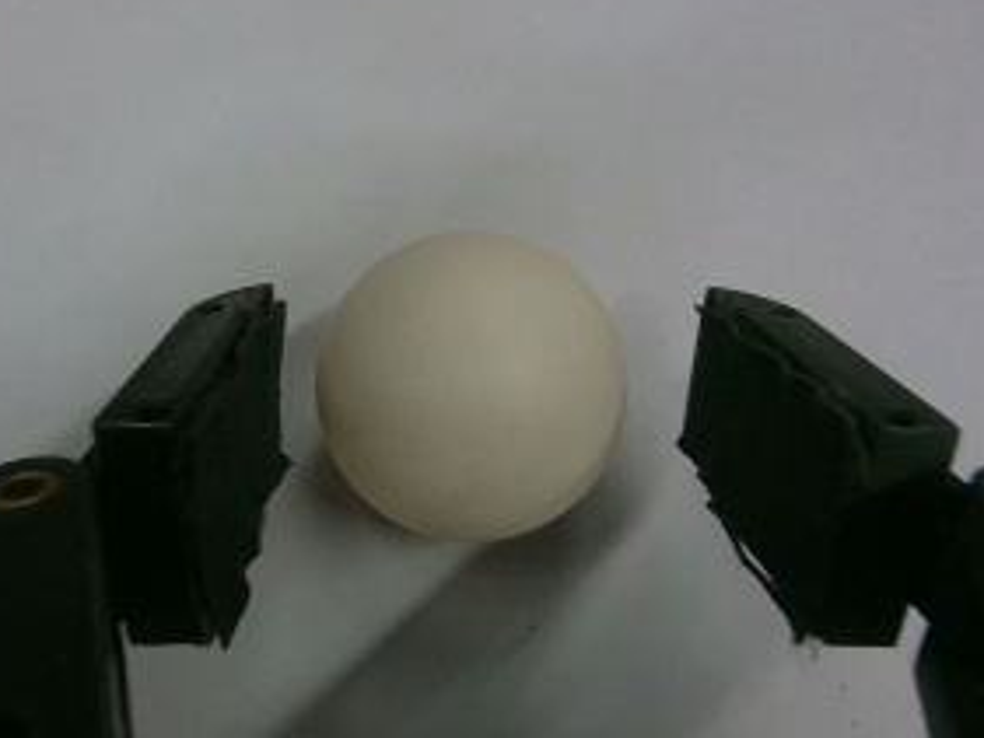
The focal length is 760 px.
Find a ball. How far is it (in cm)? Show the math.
Location: (470, 389)
Endpoints: (316, 388), (625, 388)
Size in pixels = 625 - 316 = 309 px
Real size ≈ 3.7 cm
Distance = focal length × real size / size in pixels = 760 × 3.7 / 309 = 9.1 cm
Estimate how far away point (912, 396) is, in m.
0.070
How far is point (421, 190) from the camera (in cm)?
14.1
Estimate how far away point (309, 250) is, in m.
0.132
